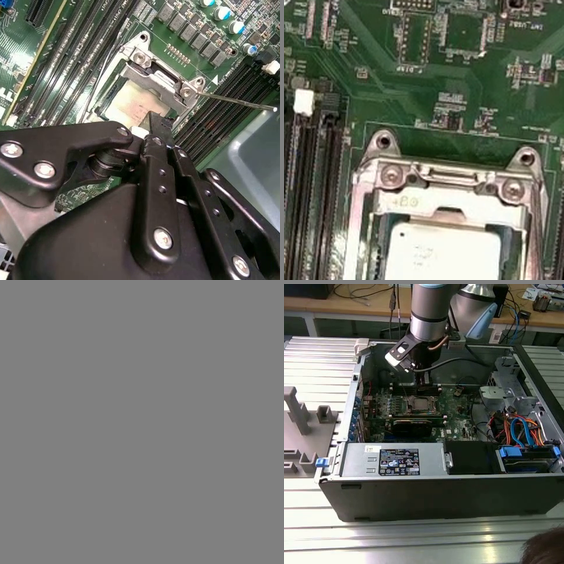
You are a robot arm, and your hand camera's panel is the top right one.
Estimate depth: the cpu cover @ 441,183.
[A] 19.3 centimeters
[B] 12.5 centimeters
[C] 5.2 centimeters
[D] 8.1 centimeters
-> A
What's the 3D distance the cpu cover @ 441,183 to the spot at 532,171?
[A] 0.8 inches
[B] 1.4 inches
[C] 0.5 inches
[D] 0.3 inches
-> B
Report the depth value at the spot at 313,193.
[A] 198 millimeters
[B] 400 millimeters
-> A
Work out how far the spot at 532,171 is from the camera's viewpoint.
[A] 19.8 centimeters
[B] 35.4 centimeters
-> A
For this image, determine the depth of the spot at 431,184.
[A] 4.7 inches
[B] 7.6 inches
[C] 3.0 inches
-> B
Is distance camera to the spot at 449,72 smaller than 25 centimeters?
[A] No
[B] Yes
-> B
